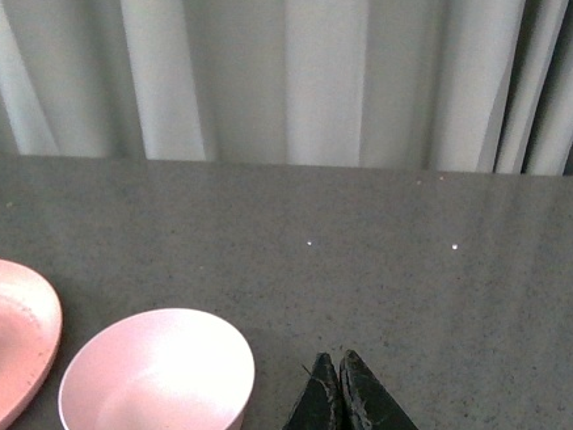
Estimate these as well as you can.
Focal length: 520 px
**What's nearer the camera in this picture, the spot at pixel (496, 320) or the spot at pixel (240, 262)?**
The spot at pixel (496, 320).

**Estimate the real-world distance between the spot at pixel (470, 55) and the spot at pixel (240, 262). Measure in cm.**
~33.3cm.

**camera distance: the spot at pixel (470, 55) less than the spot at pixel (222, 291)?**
No.

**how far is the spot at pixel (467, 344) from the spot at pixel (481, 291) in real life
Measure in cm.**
~7.2cm.

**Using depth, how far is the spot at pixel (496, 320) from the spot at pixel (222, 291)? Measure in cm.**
~23.4cm.

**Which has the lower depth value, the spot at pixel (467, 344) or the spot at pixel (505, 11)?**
The spot at pixel (467, 344).

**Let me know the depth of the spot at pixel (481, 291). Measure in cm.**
~45.7cm.

